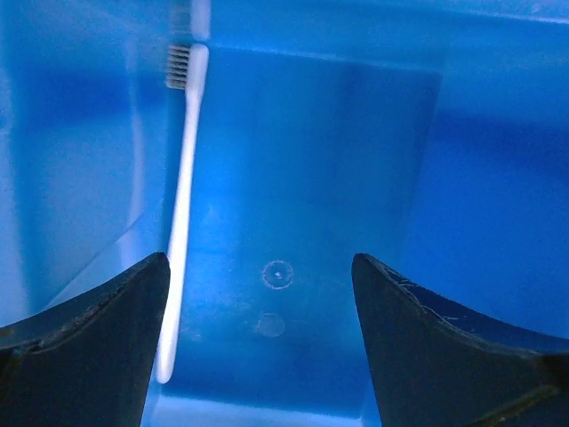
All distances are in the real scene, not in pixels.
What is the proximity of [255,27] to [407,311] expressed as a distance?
5.41 inches

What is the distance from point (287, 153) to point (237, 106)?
0.110 feet

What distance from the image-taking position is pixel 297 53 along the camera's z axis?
0.178 metres

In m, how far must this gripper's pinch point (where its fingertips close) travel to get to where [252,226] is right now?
0.058

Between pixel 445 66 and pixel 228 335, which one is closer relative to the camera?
pixel 445 66

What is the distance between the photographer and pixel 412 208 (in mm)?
207

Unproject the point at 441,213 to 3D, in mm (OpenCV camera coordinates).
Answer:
(83, 0, 209)

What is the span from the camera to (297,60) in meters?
0.179

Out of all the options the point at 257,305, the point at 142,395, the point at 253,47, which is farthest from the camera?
the point at 257,305

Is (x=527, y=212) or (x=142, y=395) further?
(x=527, y=212)

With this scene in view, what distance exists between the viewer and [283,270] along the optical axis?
213 millimetres

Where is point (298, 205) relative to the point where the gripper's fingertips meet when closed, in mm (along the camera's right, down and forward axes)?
(17, -23, 53)

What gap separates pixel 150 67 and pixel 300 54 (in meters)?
0.069

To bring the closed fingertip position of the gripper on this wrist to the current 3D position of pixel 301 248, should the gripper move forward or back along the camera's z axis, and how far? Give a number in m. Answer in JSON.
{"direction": "forward", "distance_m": 0.060}

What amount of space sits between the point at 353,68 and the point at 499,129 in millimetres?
80

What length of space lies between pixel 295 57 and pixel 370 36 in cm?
3.4

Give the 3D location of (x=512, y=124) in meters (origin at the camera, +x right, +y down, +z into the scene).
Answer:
(0.112, -0.044, 0.194)

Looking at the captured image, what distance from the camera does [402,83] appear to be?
18.4 cm

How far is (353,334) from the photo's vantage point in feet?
0.744

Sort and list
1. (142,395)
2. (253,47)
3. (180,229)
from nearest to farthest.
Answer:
(142,395) → (253,47) → (180,229)

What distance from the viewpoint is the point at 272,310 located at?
0.221 m

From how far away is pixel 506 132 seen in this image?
196mm

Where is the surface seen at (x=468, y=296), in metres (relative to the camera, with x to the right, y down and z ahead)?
(0.103, 0.047, 0.222)

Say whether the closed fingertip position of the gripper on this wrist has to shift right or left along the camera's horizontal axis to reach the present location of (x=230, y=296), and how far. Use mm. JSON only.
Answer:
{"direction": "left", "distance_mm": 21}

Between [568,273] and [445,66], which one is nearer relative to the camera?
[445,66]

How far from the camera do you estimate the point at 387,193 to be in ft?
0.665

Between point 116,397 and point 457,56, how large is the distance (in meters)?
0.190
